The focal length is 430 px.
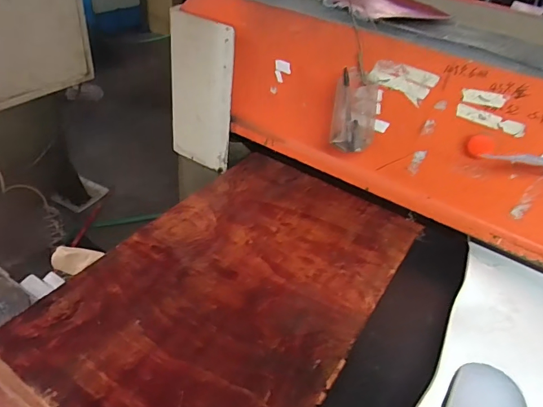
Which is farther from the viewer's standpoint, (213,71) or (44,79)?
(44,79)

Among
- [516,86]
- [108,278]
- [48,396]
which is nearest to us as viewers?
[48,396]

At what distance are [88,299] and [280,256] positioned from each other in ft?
1.041

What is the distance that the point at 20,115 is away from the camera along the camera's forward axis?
163.1cm

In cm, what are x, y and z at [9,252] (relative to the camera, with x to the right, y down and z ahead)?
(-111.4, 20.9, 177.8)

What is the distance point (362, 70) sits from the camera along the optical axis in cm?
71.7

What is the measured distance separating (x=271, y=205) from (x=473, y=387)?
461 mm

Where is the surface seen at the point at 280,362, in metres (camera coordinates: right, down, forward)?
(0.012, 0.219, 0.590)

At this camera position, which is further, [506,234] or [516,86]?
[506,234]

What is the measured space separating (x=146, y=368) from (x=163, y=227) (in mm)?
275

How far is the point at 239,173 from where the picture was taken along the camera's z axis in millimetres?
956

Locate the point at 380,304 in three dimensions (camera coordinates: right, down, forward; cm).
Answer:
(17.0, 15.9, 67.5)

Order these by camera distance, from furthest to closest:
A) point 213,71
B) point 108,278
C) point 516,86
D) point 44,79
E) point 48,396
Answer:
point 44,79
point 213,71
point 108,278
point 516,86
point 48,396

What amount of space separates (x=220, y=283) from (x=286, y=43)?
444 millimetres

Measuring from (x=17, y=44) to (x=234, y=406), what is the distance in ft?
4.394

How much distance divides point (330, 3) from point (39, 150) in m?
1.435

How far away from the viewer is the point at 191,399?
54.2cm

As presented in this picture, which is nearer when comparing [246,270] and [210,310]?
[210,310]

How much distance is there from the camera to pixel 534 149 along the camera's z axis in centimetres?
62.3

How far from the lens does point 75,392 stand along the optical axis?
53.6cm

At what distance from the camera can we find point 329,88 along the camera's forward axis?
2.442ft

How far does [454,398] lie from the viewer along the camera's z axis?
1.814 ft

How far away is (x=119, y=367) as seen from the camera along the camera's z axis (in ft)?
1.860
